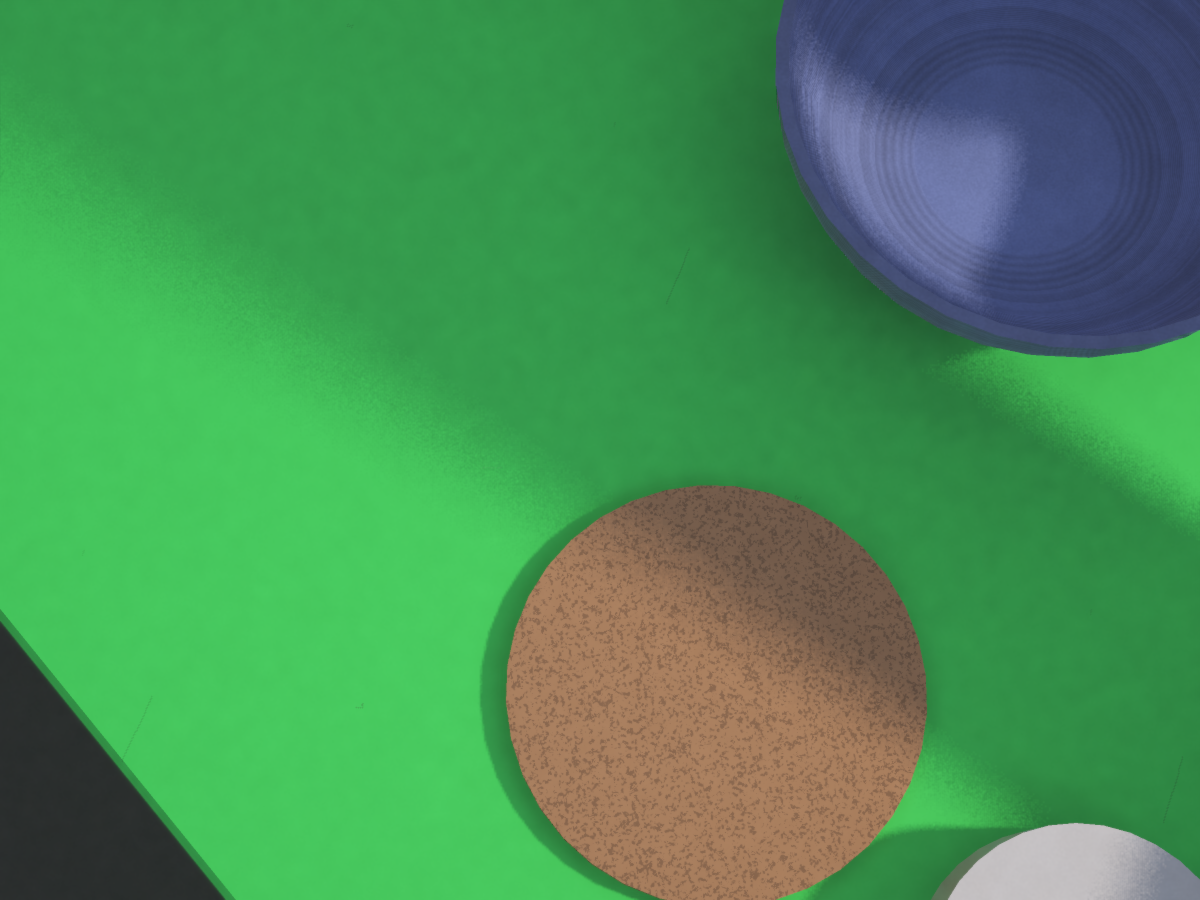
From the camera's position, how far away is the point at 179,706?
397 millimetres

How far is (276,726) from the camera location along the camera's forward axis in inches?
15.60

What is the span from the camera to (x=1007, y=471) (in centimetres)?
41.6

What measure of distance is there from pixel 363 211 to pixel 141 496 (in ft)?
0.30

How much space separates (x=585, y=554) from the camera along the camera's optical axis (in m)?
0.41

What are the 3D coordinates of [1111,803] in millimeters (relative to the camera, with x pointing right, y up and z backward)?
(119, -82, -395)

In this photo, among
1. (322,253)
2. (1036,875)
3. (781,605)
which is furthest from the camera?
(322,253)

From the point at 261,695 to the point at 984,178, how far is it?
221 millimetres

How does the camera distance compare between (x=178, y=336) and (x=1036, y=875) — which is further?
(x=178, y=336)

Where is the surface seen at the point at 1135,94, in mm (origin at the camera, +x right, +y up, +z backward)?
(139, 92, -439)

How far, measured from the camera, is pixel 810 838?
38.7 cm

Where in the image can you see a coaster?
[716,695]

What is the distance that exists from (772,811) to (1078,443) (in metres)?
0.12

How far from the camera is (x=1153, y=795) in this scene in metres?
0.40

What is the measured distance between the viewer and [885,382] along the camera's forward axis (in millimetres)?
422

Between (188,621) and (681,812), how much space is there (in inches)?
4.90

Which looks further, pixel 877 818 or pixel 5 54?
pixel 5 54

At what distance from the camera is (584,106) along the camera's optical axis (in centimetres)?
44.1
